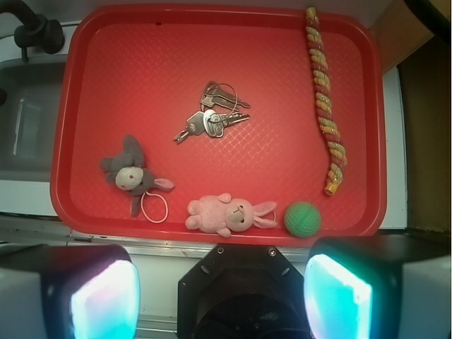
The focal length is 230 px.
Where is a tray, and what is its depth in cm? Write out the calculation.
Location: (78, 204)
Endpoints: (59, 116), (381, 132)
Span in the image = √((381 - 59)² + (132 - 116)²) = 322 px
Physical span ≈ 42.2 cm
Depth = focal length · physical span / span in the image = 230 · 42.2 / 322 = 30.1 cm
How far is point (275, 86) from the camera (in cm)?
30.6
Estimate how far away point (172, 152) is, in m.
0.301
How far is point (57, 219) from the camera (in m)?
0.302
